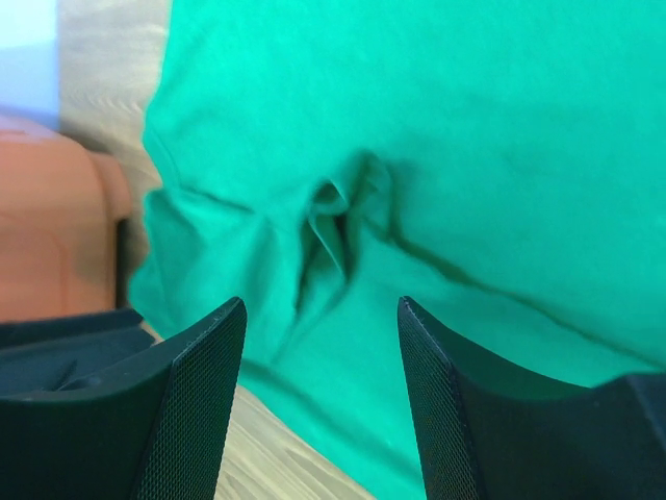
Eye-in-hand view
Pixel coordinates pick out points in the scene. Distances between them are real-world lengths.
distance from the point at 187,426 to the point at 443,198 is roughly 13.9 centimetres
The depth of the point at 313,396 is 24.9 centimetres.
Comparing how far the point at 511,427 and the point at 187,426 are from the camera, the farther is the point at 187,426.
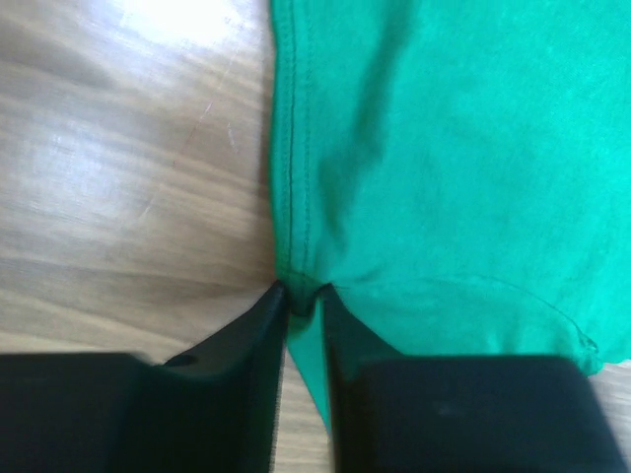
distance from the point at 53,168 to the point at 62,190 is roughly 0.7 centimetres
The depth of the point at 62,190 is 12.4 centimetres.
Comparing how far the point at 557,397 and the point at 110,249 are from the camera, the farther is the point at 110,249.
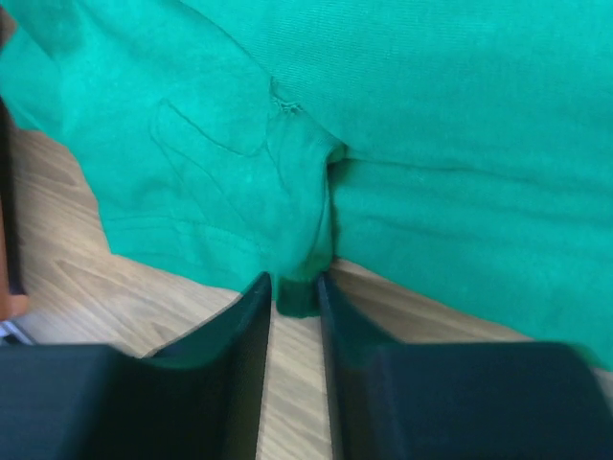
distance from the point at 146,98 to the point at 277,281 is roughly 10.3 centimetres
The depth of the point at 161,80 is 16.3 centimetres.
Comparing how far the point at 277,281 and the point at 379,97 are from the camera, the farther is the point at 277,281.
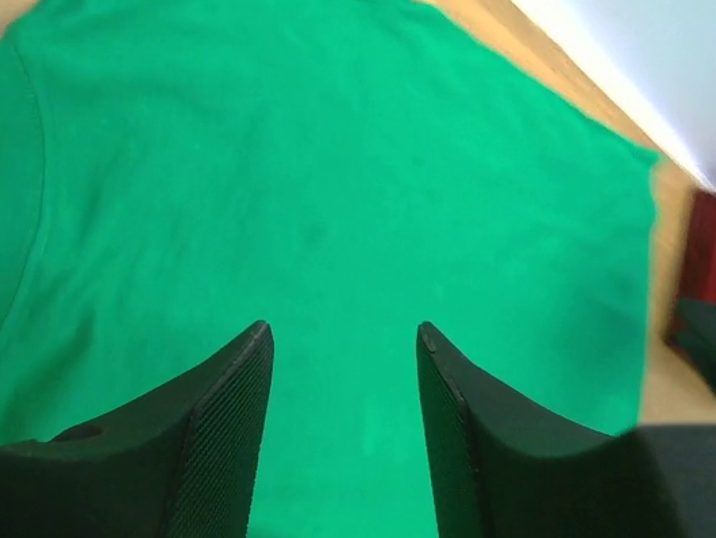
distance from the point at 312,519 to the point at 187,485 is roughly 28.8 centimetres
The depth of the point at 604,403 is 51.9 centimetres.
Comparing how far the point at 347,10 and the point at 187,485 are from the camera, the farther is the point at 347,10.
